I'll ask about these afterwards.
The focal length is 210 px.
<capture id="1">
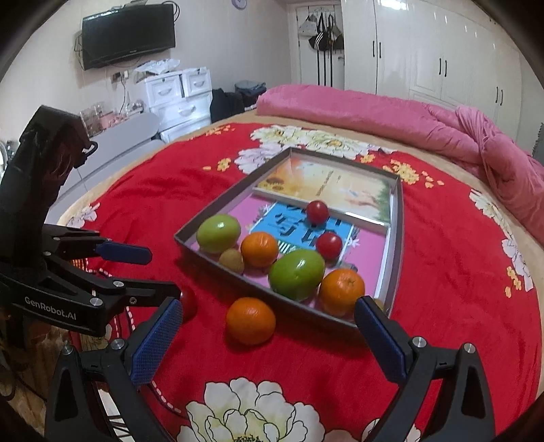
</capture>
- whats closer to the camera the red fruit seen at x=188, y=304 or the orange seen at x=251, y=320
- That's the orange.
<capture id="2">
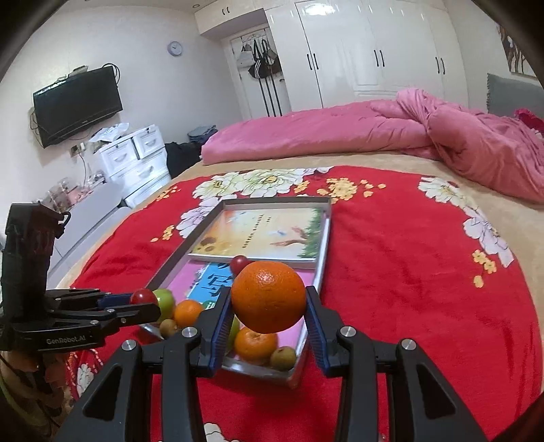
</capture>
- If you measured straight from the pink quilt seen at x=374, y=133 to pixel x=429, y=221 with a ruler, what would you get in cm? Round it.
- I get 45 cm.
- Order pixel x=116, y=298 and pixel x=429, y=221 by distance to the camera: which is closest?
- I'd say pixel x=116, y=298.
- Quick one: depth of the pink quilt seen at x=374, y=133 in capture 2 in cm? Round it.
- It's about 56 cm away.
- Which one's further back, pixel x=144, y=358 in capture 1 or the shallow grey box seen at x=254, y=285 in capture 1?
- The shallow grey box seen at x=254, y=285 in capture 1 lies farther out.
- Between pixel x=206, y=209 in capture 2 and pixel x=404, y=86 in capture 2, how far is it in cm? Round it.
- Straight line: 266 cm.
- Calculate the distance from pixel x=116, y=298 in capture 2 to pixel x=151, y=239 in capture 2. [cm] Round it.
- Somewhere around 27 cm.
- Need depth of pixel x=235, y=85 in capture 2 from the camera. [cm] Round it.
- Somewhere near 276 cm.
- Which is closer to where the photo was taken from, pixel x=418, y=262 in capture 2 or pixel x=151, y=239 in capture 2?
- Pixel x=418, y=262 in capture 2 is in front.
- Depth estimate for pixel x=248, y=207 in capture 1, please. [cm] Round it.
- I'd estimate 29 cm.
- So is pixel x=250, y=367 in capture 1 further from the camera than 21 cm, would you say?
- No.
